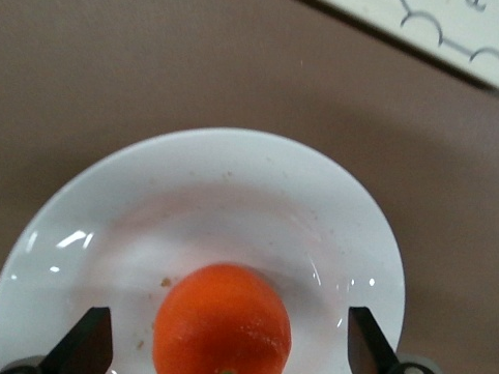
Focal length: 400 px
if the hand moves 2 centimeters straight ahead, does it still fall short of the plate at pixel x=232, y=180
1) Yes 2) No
1
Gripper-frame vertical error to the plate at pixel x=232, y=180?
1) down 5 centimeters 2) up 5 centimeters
2
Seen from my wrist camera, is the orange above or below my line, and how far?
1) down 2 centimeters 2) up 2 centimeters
1
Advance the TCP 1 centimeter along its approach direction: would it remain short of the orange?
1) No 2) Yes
2
